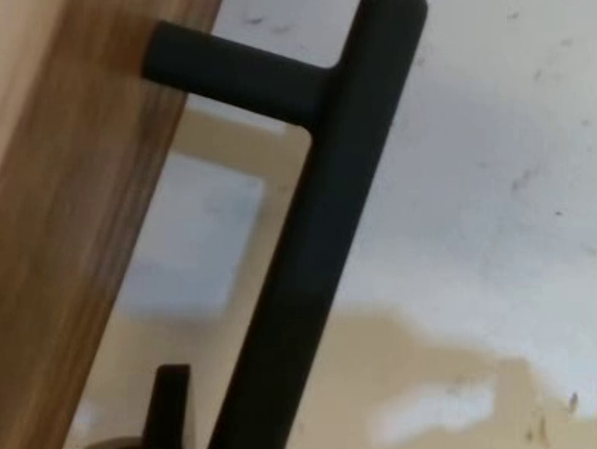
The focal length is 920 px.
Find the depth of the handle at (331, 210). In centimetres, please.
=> 19.1cm
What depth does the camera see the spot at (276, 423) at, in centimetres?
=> 18.5cm
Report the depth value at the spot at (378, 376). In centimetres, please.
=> 25.7cm
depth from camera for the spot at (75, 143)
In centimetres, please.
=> 17.6cm
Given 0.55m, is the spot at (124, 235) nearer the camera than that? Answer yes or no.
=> Yes
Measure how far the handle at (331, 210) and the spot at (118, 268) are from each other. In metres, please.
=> 0.078m
